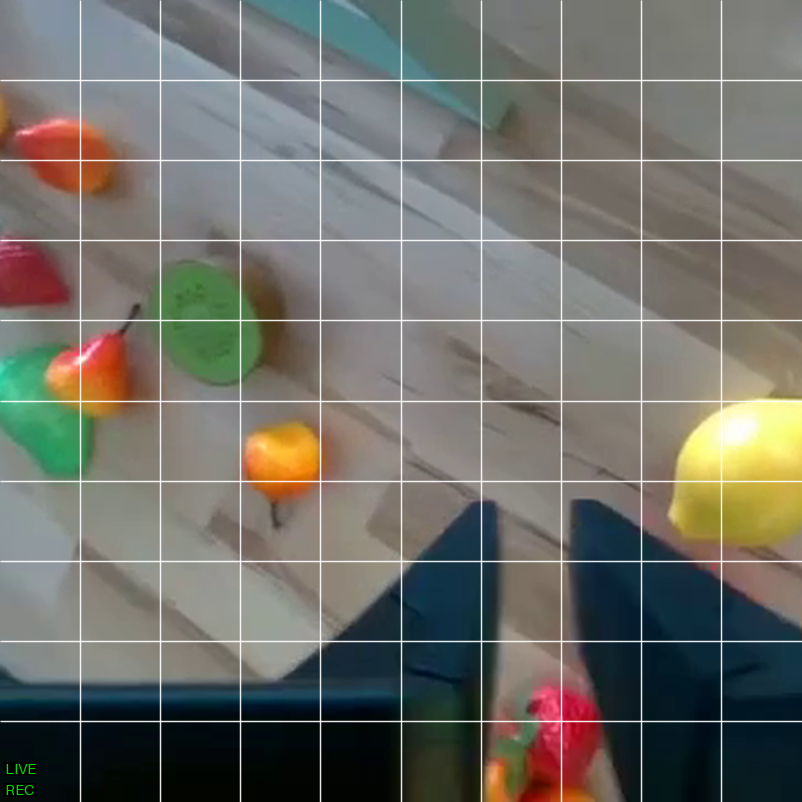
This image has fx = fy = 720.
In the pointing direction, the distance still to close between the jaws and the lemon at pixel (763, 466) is 94 mm.
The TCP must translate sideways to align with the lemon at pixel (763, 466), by 73 mm to the right.
